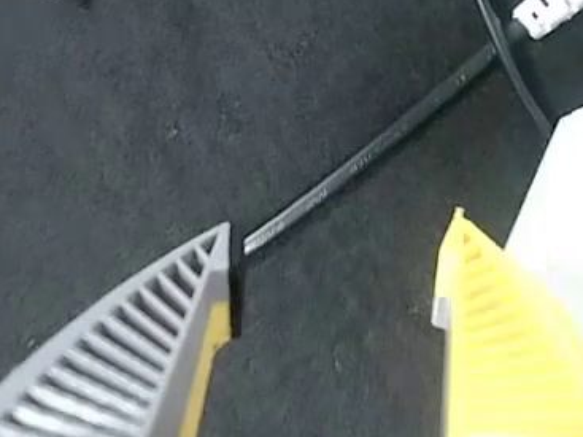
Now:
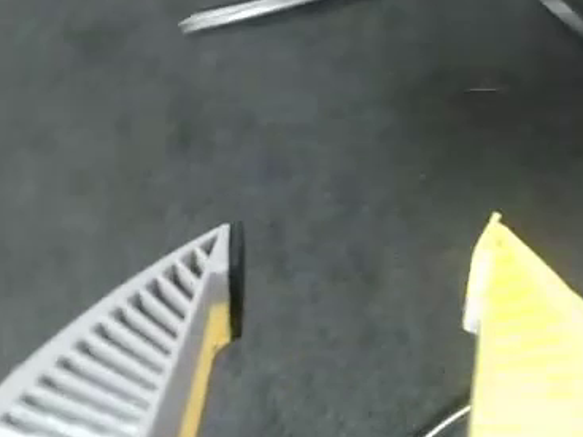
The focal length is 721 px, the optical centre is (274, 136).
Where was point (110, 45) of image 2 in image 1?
hidden
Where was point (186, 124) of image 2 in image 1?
hidden
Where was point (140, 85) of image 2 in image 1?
hidden
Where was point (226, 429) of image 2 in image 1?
out of view
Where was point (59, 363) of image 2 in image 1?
on the gripper
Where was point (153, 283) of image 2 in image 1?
on the gripper
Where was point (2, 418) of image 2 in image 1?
on the gripper
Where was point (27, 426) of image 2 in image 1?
on the gripper
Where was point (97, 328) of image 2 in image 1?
on the gripper
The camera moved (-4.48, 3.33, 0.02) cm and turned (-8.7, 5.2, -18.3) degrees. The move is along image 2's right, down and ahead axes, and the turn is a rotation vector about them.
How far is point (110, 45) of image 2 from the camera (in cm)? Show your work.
Match in image 1: hidden, so can't triangulate
Depth by eye ≈ 20.4 cm
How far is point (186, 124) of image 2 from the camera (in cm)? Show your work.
Match in image 1: hidden, so can't triangulate
Depth by eye ≈ 19.9 cm
